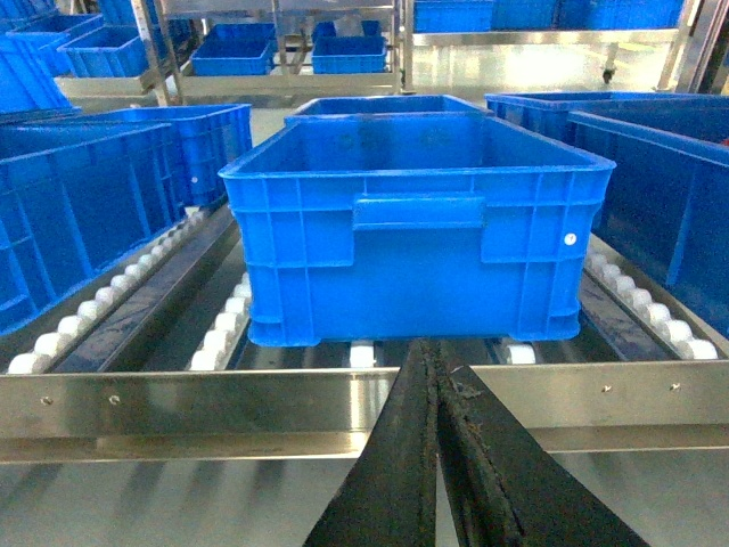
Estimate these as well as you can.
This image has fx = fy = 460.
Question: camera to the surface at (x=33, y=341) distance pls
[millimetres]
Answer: 519 mm

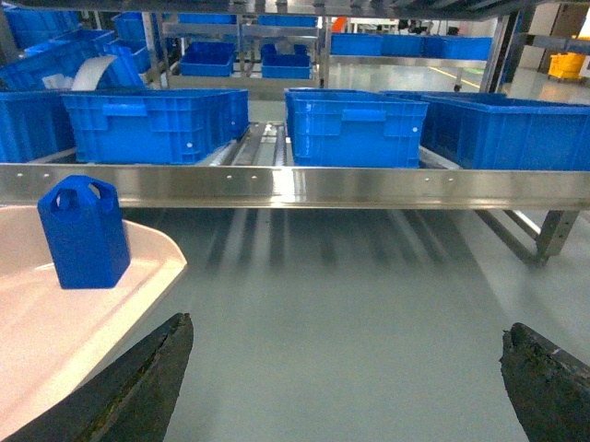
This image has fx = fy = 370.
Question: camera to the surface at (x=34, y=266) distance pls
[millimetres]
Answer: 328 mm

